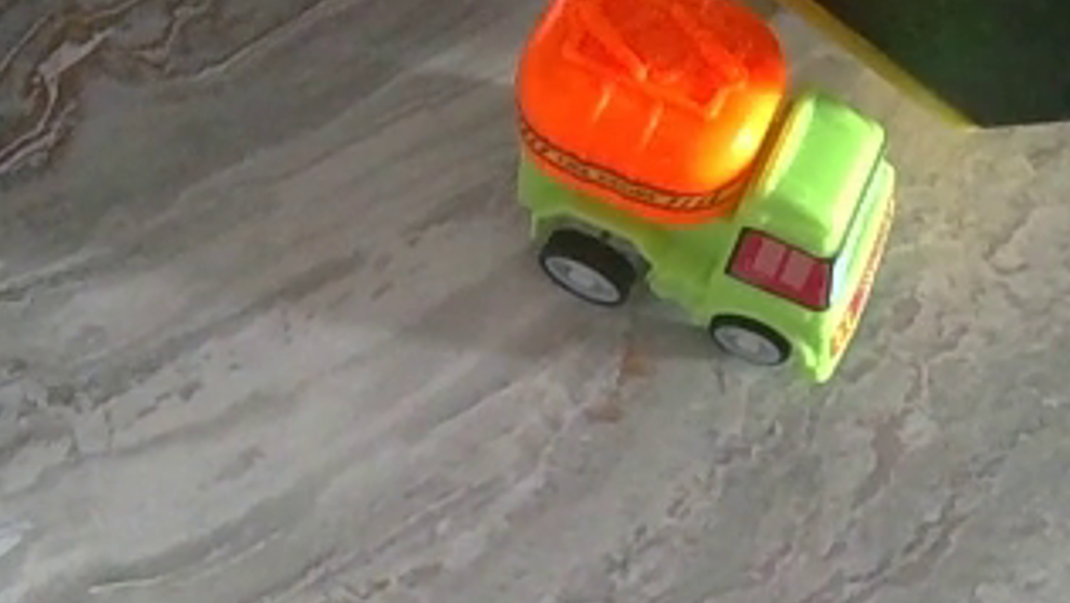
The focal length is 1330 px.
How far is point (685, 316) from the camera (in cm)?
17.9
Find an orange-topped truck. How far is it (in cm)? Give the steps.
Pixel: (702, 181)
Edge pixels: (654, 291), (756, 15)
Size in the image = √((756 - 654)² + (291 - 15)²) = 294 px
Physical size ≈ 3.6 cm
Depth = focal length · physical size / size in the image = 1330 · 3.6 / 294 = 16.3 cm
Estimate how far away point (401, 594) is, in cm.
16.7
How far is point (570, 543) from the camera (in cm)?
17.0
